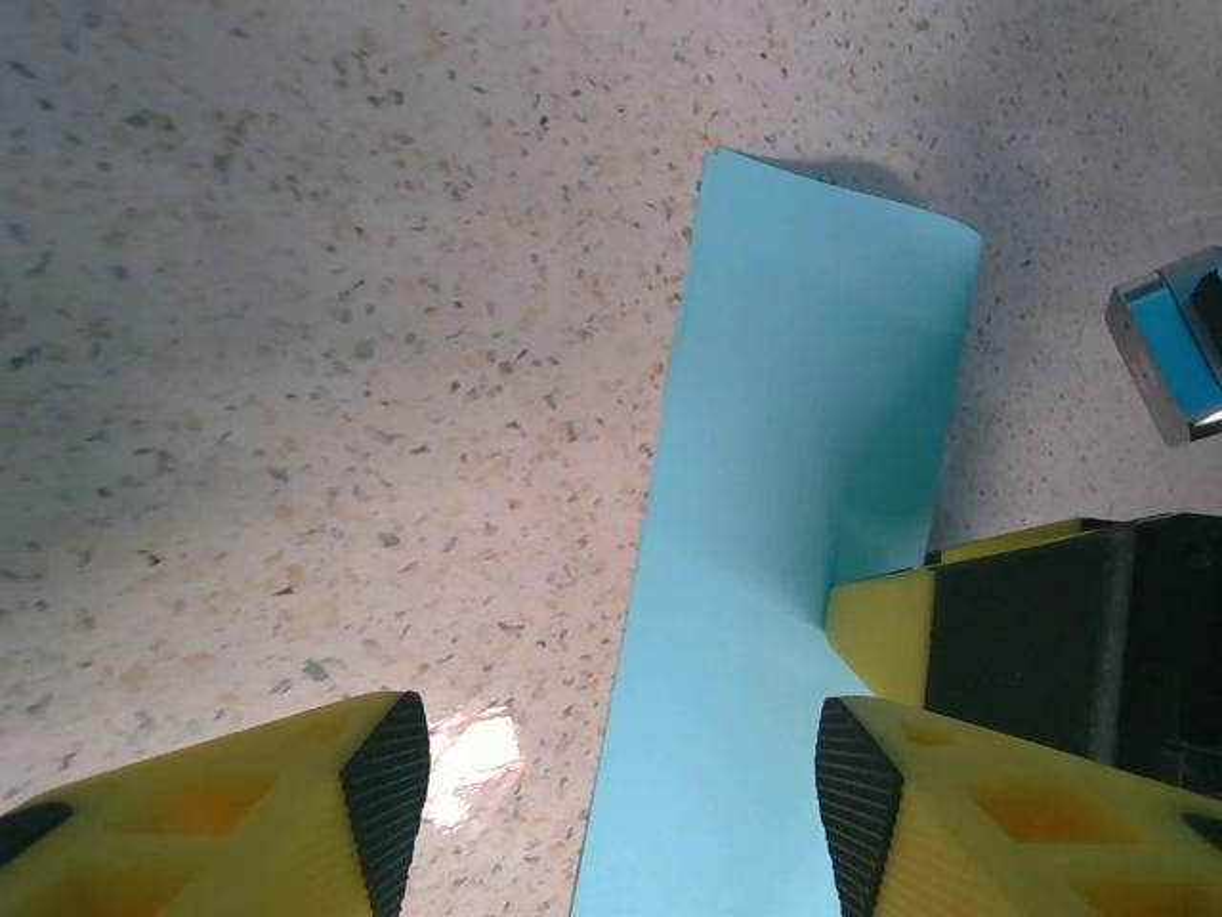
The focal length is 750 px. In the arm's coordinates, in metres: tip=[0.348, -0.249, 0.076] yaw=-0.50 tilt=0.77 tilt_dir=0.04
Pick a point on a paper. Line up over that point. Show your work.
Paper: pixel (829, 295)
Spot straight below the gripper: (408, 608)
Offset right in the picture ~ 0.125 m
Offset up in the picture ~ 0.068 m
Picture right, in the arm's axes = (cos(yaw), sin(yaw)) = (cos(-0.50), sin(-0.50)) = (0.878, -0.479)
Picture up, in the arm's axes = (-sin(yaw), cos(yaw)) = (0.479, 0.878)
Move = offset right * picture right + offset up * picture up = 0.125 * (0.878, -0.479) + 0.068 * (0.479, 0.878) = (0.142, 0.000) m
New position = tip + move = (0.348, -0.249) + (0.142, 0.000) = (0.490, -0.249) m
Distance to move = sqrt(0.142**2 + 0.000**2) = 0.142 m
Lined up to begin with (within 0.02 m)? 0.142 >= 0.02, so no
